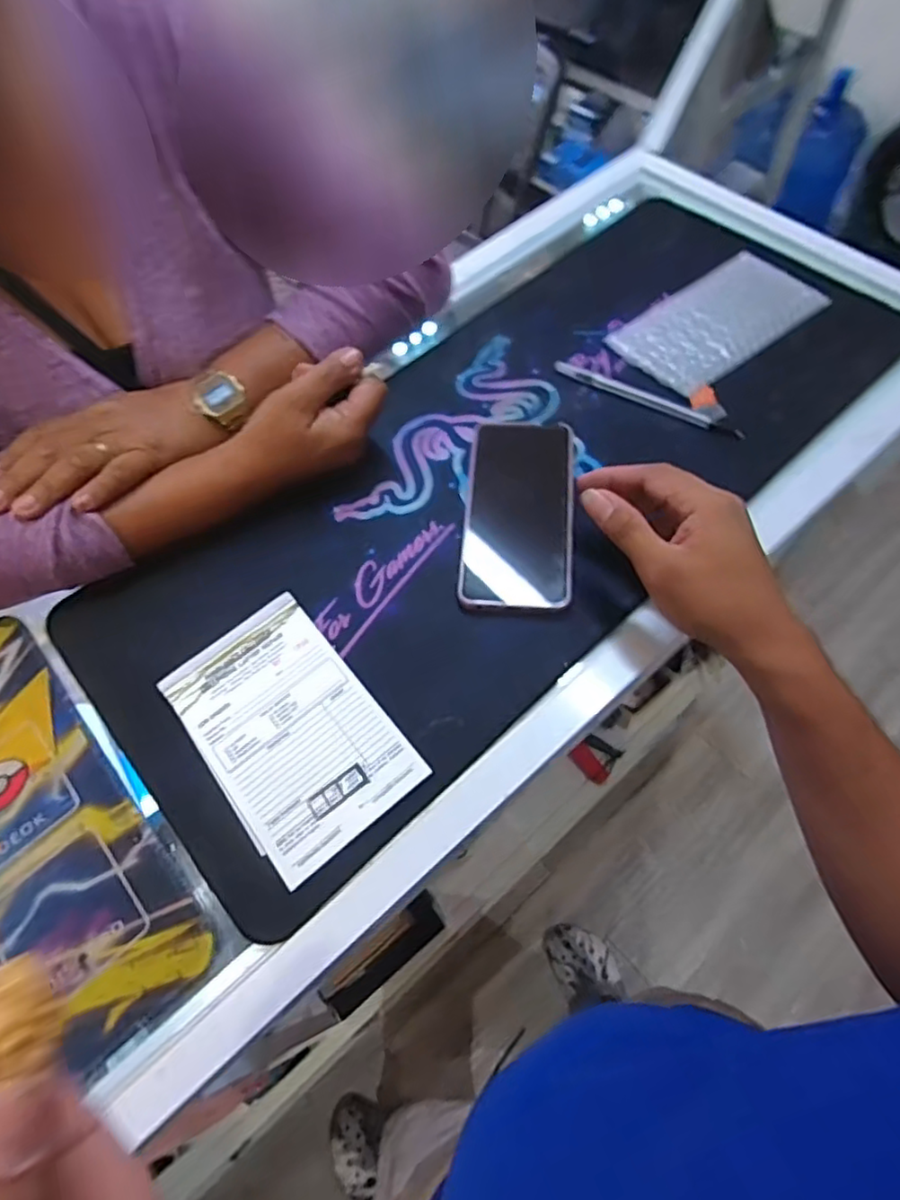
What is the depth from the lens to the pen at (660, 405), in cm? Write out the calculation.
Opposite edges: (560, 376), (729, 422)
Real size across the line of sight ≈ 14.3 cm
Apparent size = sqrt((729 - 560)^2 + (422 - 376)^2) = 175 px
Focal length ≈ 640 px
Depth = focal length * real size / apparent size = 640 * 14.3 / 175 = 52.3 cm
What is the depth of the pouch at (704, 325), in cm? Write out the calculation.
Opposite edges: (605, 342), (829, 302)
Real size across the line of sight ≈ 19.5 cm
Apparent size = sqrt((829 - 605)^2 + (342 - 302)^2) = 228 px
Depth = focal length * real size / apparent size = 640 * 19.5 / 228 = 54.7 cm
